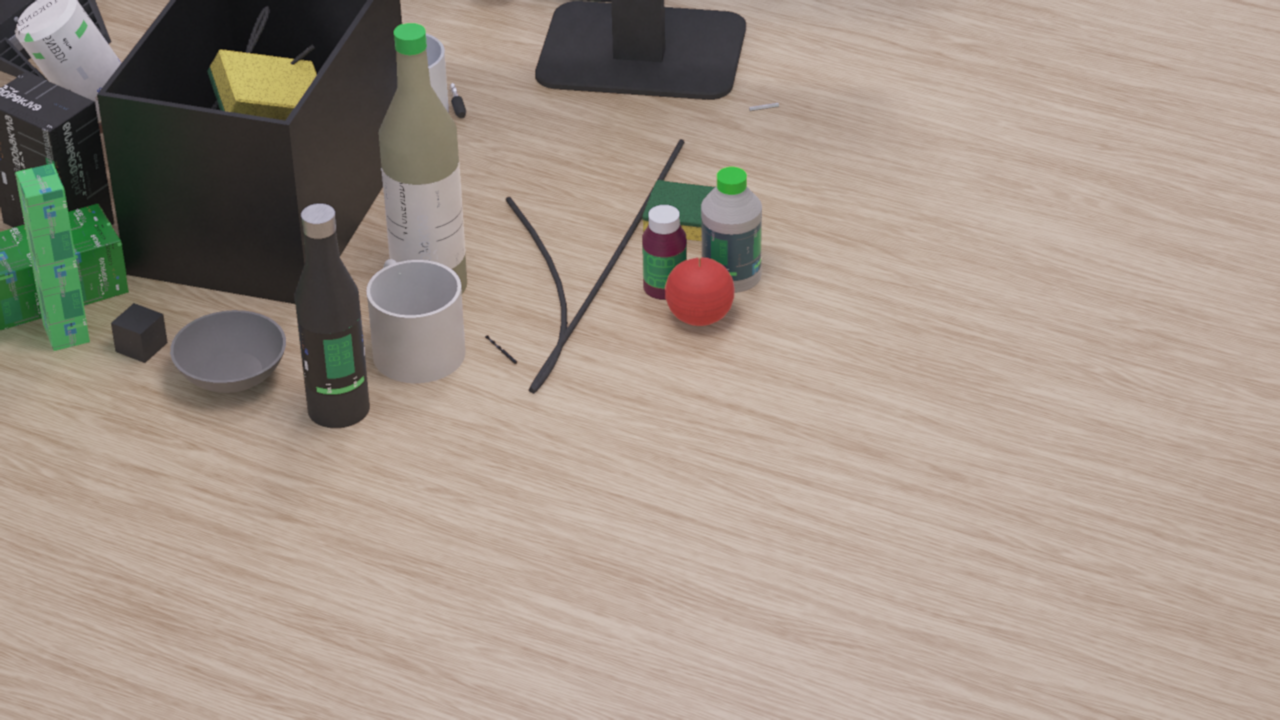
* **the bottle @ column 330, row 328 z-depth (feet):** 9.1
* **distance the sponge @ column 259, row 83 to the jar @ column 67, row 47 (feet):** 0.8
* **the sponge @ column 259, row 83 z-depth (feet):** 9.9
* **depth at the jar @ column 67, row 47 (feet):** 10.2
* **Distance (the box @ column 53, row 256, the bottle @ column 330, row 328) (feet):** 1.0
